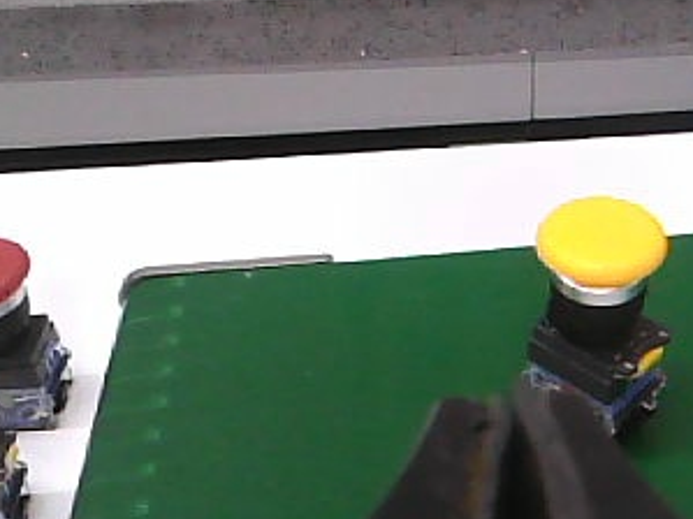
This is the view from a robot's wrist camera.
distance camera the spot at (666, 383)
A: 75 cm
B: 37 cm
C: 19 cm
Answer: B
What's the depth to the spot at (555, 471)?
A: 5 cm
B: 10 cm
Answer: B
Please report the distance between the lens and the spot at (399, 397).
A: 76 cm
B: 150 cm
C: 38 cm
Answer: C
